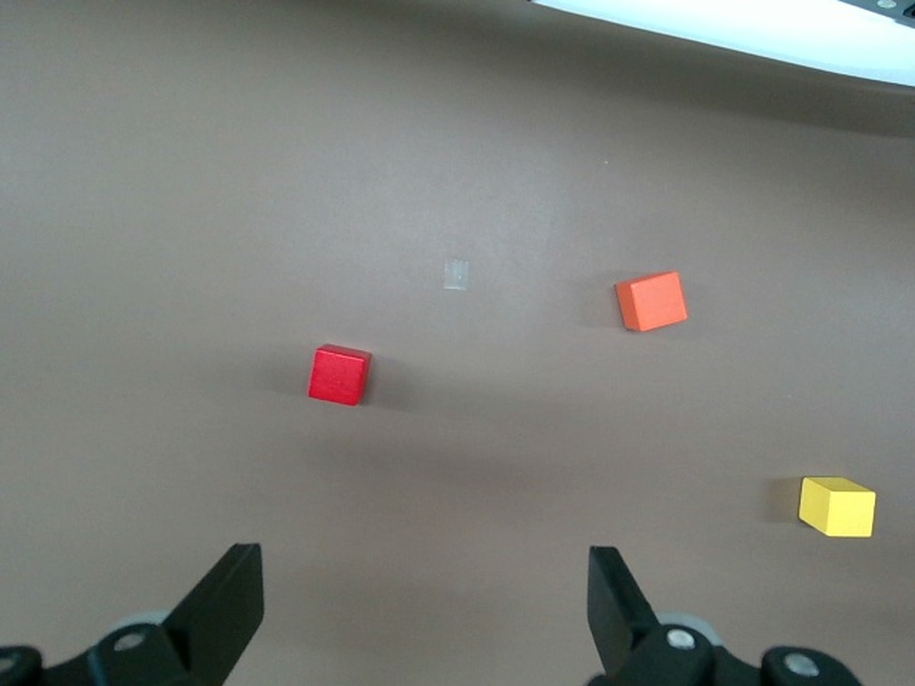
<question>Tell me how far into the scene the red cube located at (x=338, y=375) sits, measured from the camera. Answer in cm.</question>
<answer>~54.2 centimeters</answer>
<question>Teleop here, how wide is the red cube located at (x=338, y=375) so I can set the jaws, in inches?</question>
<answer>~2.2 inches</answer>
